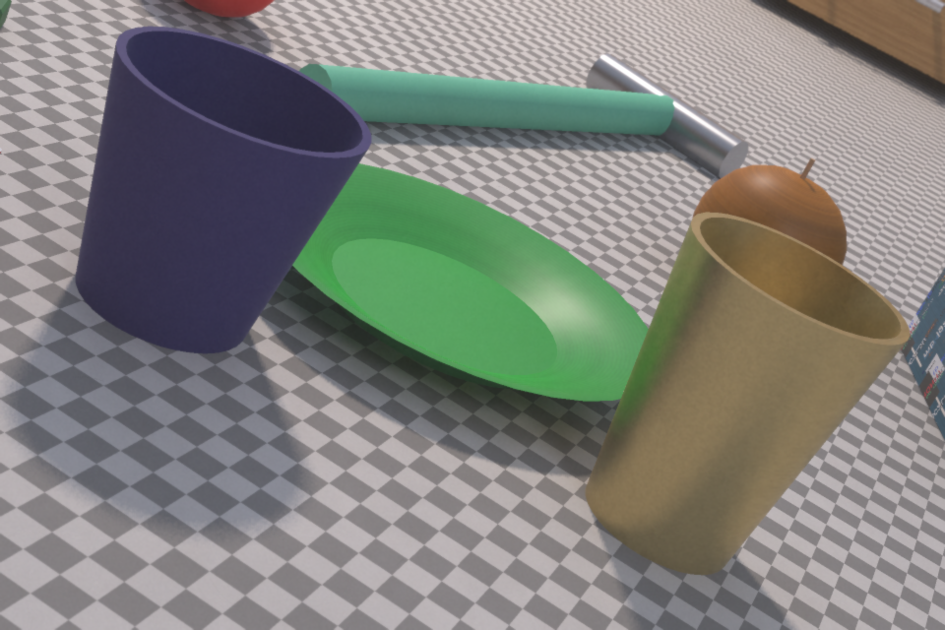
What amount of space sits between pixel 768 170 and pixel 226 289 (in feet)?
1.09

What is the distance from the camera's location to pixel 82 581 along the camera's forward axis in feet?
1.17

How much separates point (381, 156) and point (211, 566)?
34.6 cm

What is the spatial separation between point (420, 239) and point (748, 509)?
0.20m

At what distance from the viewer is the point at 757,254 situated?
0.50m

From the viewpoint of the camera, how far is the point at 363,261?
57.6 cm

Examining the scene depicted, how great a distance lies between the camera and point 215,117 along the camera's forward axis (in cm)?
49.8

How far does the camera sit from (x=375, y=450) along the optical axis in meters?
0.47

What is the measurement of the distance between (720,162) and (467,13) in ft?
0.70

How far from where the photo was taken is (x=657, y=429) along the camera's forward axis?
46.6cm

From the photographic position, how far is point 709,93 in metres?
1.13

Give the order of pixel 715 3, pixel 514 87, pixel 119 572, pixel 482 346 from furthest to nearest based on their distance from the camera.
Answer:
pixel 715 3 > pixel 514 87 > pixel 482 346 > pixel 119 572

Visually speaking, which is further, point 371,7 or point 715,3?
point 715,3

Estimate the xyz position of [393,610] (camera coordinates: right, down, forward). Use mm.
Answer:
(-21, 77, 398)

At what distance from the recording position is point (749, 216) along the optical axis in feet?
2.27

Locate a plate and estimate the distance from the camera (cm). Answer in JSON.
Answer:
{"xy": [471, 289], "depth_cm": 59.7}

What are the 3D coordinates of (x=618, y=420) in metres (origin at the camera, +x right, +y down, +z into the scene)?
(0.046, 0.033, 0.484)

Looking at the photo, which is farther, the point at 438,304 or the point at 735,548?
the point at 438,304

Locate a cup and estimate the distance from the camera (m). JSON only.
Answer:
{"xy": [207, 185], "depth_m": 0.433}
